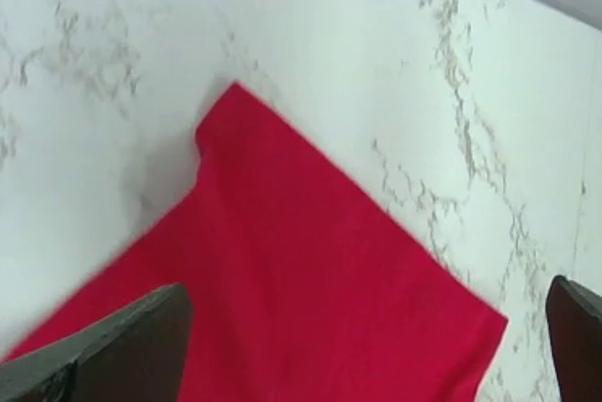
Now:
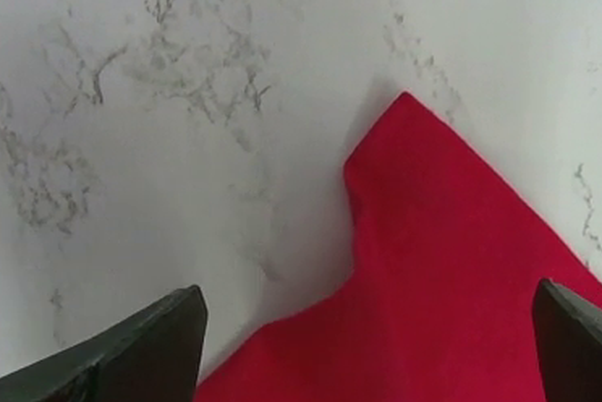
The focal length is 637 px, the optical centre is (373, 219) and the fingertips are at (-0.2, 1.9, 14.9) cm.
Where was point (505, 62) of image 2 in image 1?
[311, 68]
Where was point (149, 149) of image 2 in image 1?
[58, 115]
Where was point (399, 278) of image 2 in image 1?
[238, 208]
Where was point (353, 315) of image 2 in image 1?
[204, 232]
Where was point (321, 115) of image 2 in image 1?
[177, 96]
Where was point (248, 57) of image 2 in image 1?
[126, 58]
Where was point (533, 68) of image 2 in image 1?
[332, 72]
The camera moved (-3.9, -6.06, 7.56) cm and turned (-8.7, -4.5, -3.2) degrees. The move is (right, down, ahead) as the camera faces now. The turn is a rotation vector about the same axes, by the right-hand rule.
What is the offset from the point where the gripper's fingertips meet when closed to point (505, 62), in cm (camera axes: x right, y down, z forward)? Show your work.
Same point in image 1: (311, 68)
Lens distortion: small
Without the rotation = (311, 68) rotated by (8.7, 4.5, 3.2) degrees = (371, -40)
Parallax in x = 371 − 505 = -134 px
Pixels from centre = 371 − 373 = -2 px
Depth = (focal length × move right − pixels from centre × move ahead) / parallax = (637 × (-3.9) − (-2) × 7.56) / (-134) = (-2484.3 − (-15.12)) / (-134) = -2469.18 / (-134) = 18.4 cm
Right of the camera = (x − centre x) × depth / focal length = (505 − 373) × 18.4 / 637 = 3.8 cm
Down from the camera = (y − centre y) × depth / focal length = (62 − 219) × 18.4 / 637 = -4.5 cm
From the fingertips = (right, down, depth) − fingertips = (3.8, -4.5, 18.4) − (-0.2, 1.9, 14.9) = (4.0, -6.4, 3.5) cm
If I closed now, would that point be between the fingertips? no
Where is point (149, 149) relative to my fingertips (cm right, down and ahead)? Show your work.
Same point in image 1: (58, 115)
Lens distortion: small
Without the rotation = (58, 115) rotated by (8.7, 4.5, 3.2) degrees = (116, 2)
Parallax in y = 2 − 149 = -147 px
Pixels from centre = 2 − 219 = -217 px
Depth = (focal length × move down − pixels from centre × move ahead) / parallax = (637 × (-6.06) − (-217) × 7.56) / (-147) = (-3860.22 − (-1640.52)) / (-147) = -2219.7 / (-147) = 15.1 cm
Right of the camera = (x − centre x) × depth / focal length = (149 − 373) × 15.1 / 637 = -5.3 cm
Down from the camera = (y − centre y) × depth / focal length = (149 − 219) × 15.1 / 637 = -1.7 cm
From the fingertips = (right, down, depth) − fingertips = (-5.3, -1.7, 15.1) − (-0.2, 1.9, 14.9) = (-5.1, -3.6, 0.2) cm
If I closed now, would that point be between the fingertips? no
